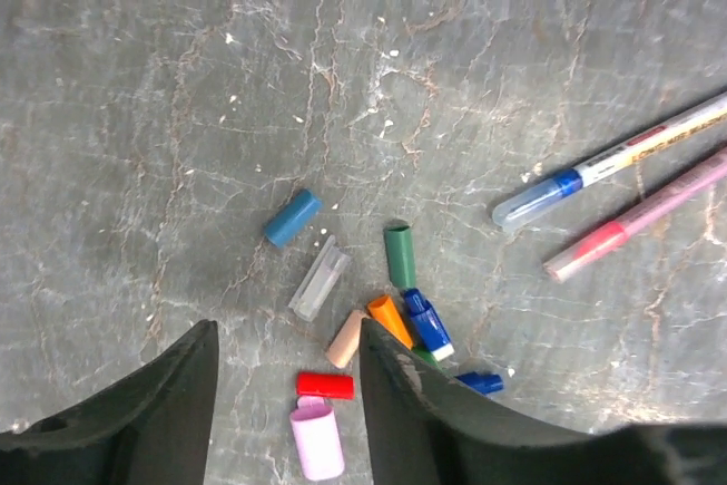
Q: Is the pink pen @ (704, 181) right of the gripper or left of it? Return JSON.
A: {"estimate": "right"}
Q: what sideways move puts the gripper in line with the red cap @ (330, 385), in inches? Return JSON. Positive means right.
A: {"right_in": 0.9}
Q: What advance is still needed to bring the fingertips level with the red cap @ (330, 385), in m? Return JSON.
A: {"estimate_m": 0.036}
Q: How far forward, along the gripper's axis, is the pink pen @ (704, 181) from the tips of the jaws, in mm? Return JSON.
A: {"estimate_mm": 97}
